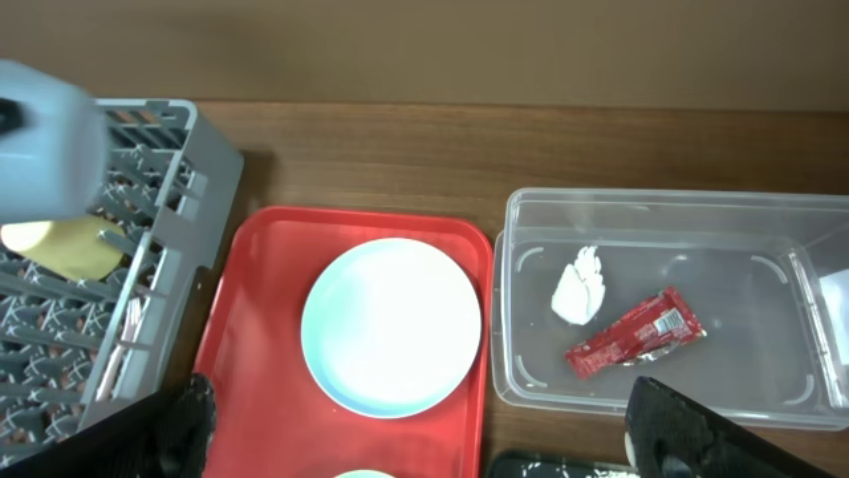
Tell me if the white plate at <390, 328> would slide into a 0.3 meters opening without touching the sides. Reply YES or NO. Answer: YES
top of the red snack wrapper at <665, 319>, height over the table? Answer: Its top is 0.021 meters up.
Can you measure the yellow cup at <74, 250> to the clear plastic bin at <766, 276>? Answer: About 0.702 meters, straight-line.
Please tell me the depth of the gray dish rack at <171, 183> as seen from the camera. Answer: Around 0.441 meters.
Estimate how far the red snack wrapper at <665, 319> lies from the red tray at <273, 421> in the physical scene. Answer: Roughly 0.400 meters in a straight line.
